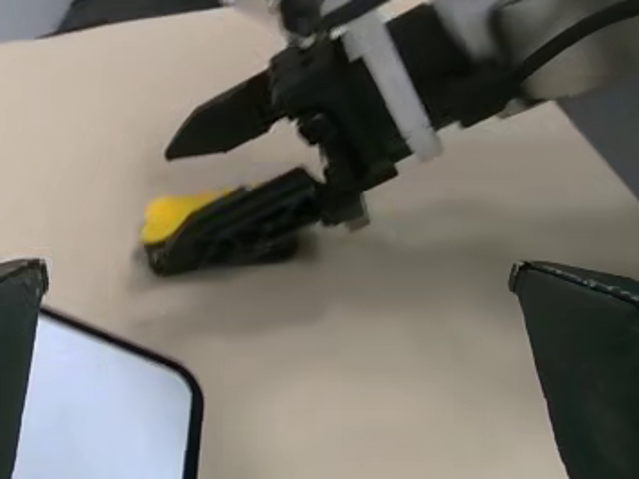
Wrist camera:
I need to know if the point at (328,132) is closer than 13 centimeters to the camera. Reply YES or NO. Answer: NO
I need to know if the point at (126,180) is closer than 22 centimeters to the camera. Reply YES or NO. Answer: NO
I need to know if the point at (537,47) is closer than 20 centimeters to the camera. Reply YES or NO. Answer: NO
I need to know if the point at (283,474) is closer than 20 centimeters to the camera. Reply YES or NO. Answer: NO
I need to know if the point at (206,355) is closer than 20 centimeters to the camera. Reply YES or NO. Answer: NO
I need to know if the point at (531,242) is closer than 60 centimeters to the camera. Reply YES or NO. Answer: YES
